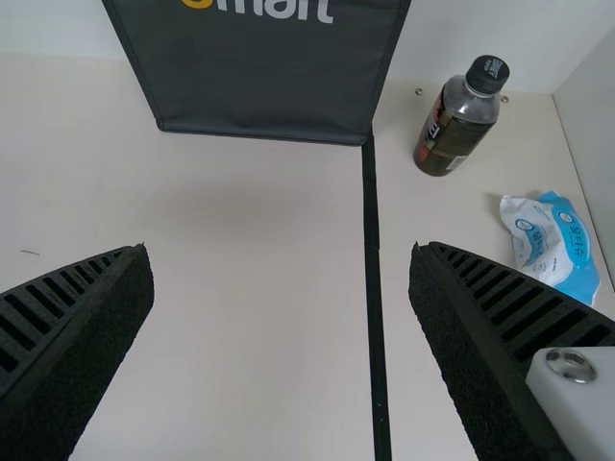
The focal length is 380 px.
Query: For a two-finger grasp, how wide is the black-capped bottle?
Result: 69 mm
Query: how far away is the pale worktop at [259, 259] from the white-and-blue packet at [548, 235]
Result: 339 mm
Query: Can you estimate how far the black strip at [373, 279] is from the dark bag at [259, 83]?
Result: 271 mm
